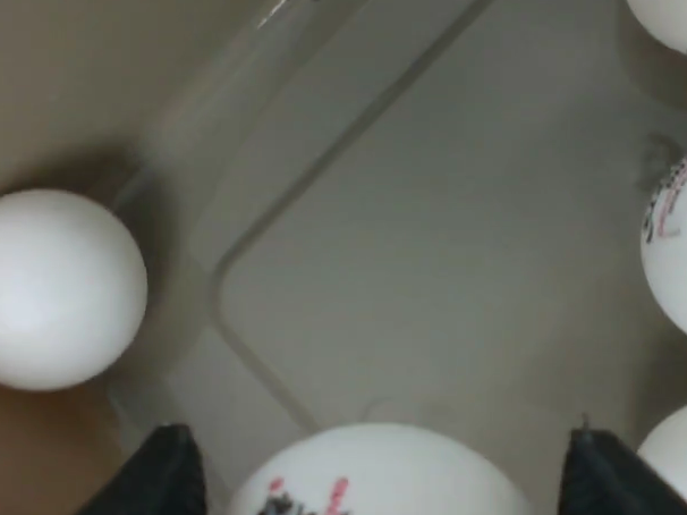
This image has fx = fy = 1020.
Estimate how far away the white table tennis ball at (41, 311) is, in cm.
20.1
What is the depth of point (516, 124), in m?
0.206
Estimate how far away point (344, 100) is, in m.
0.216
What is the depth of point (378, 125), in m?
0.213
